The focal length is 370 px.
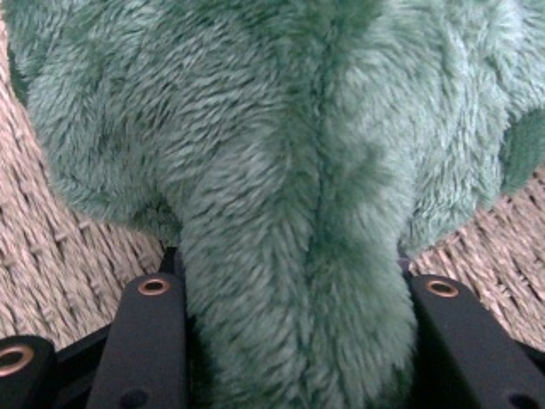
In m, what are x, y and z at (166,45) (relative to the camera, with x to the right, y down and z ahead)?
(-0.022, -0.033, 0.075)

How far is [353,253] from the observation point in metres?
0.07

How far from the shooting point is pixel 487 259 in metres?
0.16

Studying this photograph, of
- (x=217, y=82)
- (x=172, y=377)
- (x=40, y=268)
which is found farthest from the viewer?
(x=40, y=268)

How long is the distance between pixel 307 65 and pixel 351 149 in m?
0.02

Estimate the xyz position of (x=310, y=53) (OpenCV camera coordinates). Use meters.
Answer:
(0.007, -0.029, 0.072)

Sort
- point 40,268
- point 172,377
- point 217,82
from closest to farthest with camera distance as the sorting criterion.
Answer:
point 172,377, point 217,82, point 40,268

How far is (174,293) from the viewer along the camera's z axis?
0.07 metres

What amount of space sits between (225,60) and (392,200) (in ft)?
0.14

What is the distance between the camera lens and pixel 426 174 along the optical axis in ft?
0.28

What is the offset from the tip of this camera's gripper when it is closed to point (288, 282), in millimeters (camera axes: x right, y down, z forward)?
(3, 7, -46)

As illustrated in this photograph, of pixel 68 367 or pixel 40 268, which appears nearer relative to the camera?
pixel 68 367

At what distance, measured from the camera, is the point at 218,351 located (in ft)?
0.22

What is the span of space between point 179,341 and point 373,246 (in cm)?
3.9

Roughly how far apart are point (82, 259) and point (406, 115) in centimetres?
13.0

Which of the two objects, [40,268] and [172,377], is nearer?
[172,377]

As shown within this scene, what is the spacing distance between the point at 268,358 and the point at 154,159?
0.154 ft

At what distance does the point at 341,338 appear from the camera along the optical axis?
65 mm

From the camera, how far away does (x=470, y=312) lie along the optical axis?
2.84 inches

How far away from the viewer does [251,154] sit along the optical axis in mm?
72

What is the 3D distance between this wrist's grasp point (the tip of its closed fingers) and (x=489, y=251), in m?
0.10

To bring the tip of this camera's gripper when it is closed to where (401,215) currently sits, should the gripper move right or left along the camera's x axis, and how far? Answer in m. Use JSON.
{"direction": "right", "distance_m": 0.025}

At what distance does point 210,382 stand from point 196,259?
0.076 feet

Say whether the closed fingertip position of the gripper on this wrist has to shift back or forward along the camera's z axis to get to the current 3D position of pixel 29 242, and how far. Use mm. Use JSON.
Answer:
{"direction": "forward", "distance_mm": 29}

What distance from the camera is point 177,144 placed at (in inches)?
3.01

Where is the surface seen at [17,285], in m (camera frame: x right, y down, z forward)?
(-0.102, 0.032, 0.139)

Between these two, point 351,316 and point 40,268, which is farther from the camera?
point 40,268
